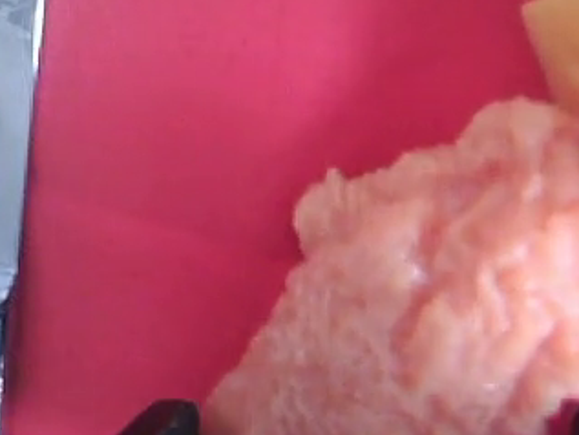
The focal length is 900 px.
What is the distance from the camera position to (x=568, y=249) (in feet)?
0.312

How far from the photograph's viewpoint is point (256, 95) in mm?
125

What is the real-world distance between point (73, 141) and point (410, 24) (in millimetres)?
51

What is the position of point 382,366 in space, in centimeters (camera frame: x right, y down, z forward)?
(1.1, 1.7, 10.2)

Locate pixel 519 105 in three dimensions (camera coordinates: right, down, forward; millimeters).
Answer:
(26, -13, 101)

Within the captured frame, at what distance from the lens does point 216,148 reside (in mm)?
128

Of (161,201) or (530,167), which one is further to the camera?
(161,201)

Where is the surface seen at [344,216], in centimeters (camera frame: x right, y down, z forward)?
(0.7, 0.0, 11.0)

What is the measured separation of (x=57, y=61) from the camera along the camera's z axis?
13.1 cm

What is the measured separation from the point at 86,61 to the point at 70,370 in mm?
47

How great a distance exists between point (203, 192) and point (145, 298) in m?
0.019

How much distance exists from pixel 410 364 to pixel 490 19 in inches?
1.84

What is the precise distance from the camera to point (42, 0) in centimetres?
12.9

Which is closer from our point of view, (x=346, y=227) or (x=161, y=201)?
(x=346, y=227)

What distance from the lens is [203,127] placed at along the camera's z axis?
0.128 metres

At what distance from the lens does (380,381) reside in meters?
0.102

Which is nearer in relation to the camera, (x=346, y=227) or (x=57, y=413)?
(x=346, y=227)

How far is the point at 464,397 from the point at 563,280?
1.8 cm

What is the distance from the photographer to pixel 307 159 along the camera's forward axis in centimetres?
12.5

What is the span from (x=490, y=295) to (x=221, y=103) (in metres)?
0.049

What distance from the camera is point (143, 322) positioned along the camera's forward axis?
13.7cm
